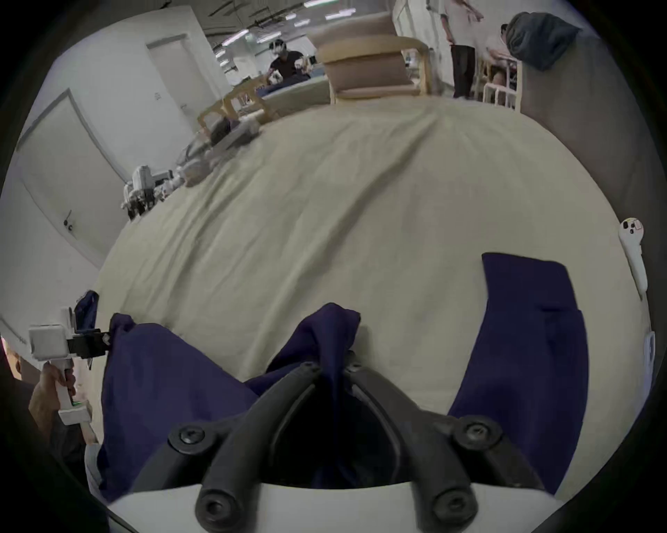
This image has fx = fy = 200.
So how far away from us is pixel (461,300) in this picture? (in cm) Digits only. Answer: 12.4
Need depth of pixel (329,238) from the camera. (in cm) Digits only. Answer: 18.3
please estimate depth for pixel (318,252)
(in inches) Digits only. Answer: 7.0
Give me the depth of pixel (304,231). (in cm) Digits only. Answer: 19.6
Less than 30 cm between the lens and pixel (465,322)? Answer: Yes
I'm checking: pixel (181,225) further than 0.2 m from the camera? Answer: Yes
